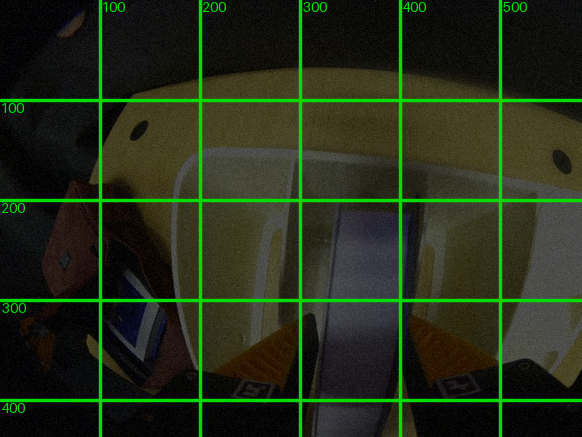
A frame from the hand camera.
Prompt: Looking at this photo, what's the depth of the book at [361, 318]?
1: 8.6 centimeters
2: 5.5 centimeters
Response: 1: 8.6 centimeters

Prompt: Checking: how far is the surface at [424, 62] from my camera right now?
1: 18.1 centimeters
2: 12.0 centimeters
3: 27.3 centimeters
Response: 3: 27.3 centimeters

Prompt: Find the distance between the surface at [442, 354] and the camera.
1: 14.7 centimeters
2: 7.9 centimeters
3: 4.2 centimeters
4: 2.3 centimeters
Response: 2: 7.9 centimeters

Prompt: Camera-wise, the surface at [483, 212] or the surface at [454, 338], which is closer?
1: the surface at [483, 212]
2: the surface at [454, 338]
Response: 2: the surface at [454, 338]

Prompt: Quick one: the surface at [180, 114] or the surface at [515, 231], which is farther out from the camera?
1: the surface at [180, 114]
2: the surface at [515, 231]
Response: 1: the surface at [180, 114]

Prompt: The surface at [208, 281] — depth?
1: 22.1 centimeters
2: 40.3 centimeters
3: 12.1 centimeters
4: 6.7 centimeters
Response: 1: 22.1 centimeters

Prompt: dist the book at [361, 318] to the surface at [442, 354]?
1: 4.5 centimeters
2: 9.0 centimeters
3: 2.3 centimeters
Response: 1: 4.5 centimeters

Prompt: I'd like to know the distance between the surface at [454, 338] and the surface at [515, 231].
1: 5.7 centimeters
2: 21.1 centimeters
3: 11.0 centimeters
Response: 3: 11.0 centimeters

